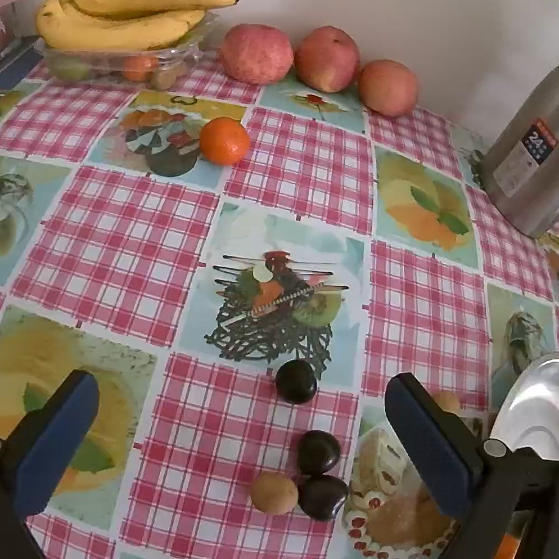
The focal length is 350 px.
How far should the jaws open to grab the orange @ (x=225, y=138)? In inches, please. Around 1.5in
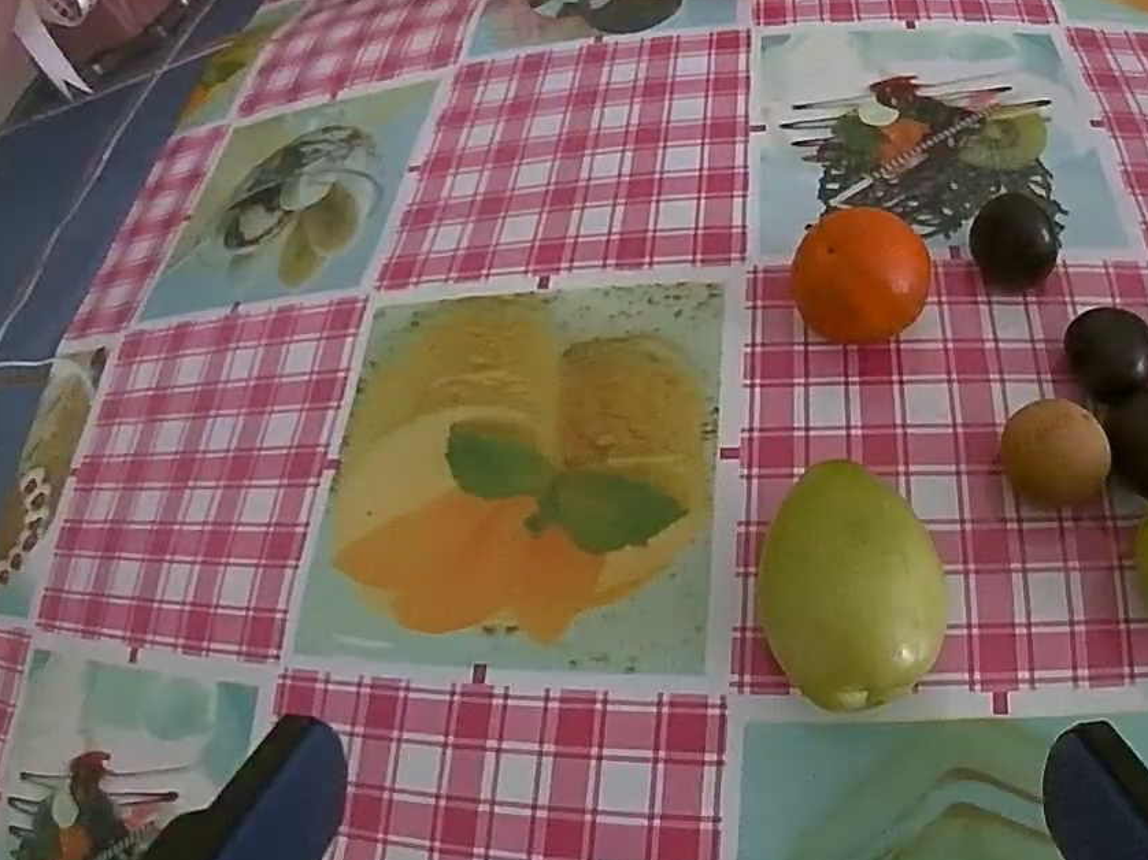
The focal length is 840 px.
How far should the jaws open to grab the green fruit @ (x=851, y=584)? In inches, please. Around 1.5in
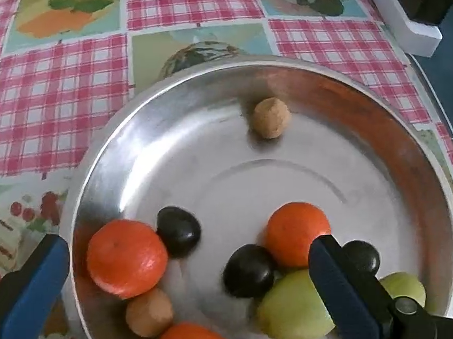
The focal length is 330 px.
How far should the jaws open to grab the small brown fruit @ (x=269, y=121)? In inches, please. Around 1.0in
